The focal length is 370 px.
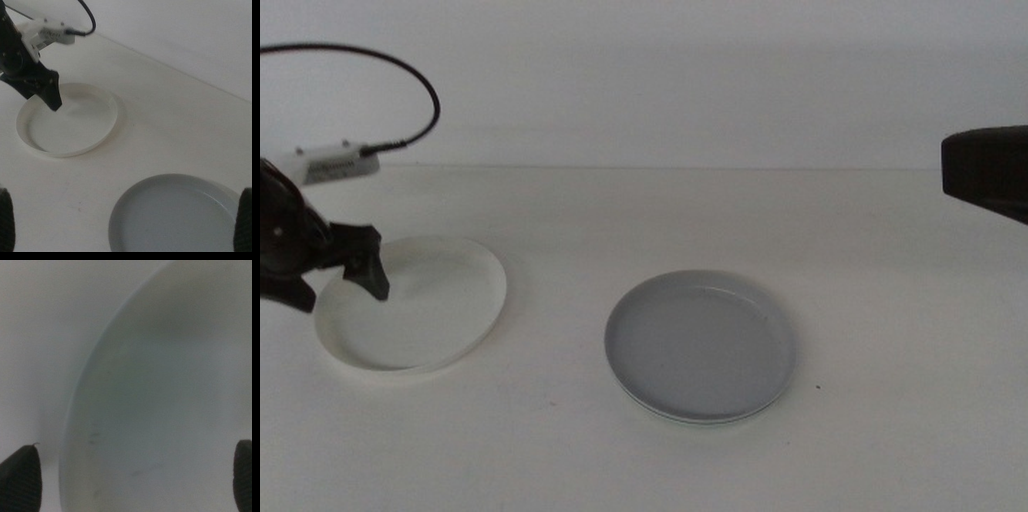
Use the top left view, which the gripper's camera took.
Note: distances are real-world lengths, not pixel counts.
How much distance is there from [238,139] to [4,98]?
17.69 inches

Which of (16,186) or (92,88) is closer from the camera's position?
(16,186)

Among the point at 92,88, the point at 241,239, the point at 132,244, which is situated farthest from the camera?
the point at 92,88

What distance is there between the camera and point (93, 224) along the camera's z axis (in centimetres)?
52.1

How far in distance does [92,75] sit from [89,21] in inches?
6.83

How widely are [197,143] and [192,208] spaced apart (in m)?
0.13

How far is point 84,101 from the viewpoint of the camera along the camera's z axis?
0.71m

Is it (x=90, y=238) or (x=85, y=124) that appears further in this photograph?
(x=85, y=124)

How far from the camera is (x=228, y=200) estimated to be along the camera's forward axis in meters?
0.53

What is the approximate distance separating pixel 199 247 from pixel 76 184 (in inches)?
7.92

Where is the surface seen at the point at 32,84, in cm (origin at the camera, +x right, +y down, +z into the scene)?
(-15.4, -6.8, 60.0)

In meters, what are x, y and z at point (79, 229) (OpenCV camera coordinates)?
(-0.066, 0.145, 0.514)

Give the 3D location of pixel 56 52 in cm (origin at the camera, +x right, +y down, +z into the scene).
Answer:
(-16.2, -17.2, 84.5)

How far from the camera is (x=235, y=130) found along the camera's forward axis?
0.65 m

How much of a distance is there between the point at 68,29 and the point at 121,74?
0.18 meters

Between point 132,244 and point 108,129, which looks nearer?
point 132,244

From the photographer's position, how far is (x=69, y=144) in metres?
0.63

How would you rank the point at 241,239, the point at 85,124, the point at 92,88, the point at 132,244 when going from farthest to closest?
the point at 92,88 > the point at 85,124 > the point at 132,244 > the point at 241,239

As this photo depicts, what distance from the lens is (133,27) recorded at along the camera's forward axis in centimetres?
78.4

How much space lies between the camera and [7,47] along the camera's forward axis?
536 millimetres

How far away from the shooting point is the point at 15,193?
21.98 inches

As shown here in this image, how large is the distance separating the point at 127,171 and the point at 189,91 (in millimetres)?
230

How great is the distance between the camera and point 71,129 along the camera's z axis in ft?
2.15
